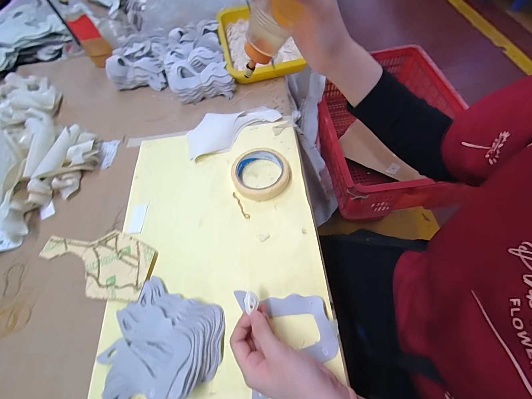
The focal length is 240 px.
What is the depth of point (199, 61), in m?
0.54
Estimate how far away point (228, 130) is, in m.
0.48
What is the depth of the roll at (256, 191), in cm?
42.3
